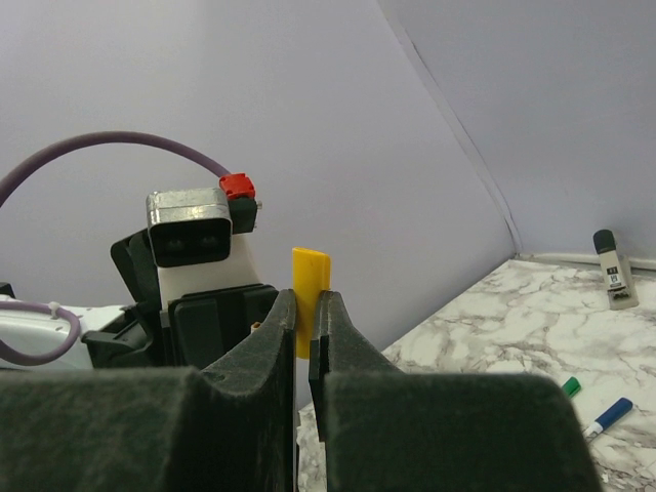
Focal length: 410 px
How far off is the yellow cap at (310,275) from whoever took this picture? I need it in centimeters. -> 14.2 centimeters
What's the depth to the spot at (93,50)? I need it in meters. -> 0.671 meters
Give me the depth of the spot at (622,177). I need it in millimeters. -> 581 millimeters
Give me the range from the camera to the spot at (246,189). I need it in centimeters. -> 24.5 centimeters
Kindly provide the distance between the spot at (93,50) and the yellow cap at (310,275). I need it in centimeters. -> 74.0 centimeters
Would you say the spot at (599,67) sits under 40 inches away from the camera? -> Yes
